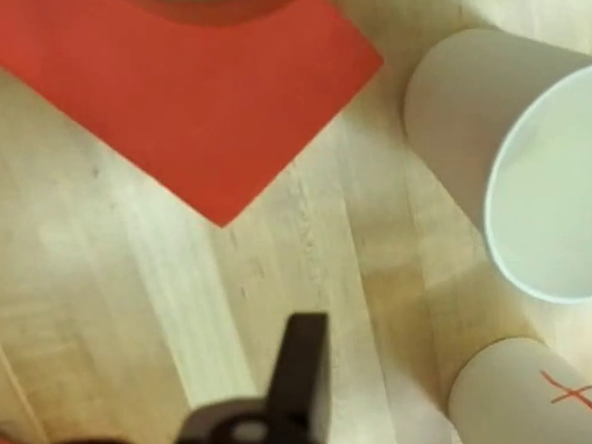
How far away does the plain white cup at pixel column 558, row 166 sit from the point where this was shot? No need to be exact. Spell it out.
twenty-seven centimetres
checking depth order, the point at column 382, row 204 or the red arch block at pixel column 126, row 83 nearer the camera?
the red arch block at pixel column 126, row 83
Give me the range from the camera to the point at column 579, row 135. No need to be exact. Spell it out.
twenty-six centimetres
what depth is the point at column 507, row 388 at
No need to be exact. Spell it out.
thirty-five centimetres
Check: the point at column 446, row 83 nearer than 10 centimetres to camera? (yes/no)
no
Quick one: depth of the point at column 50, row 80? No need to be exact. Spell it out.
twenty-four centimetres
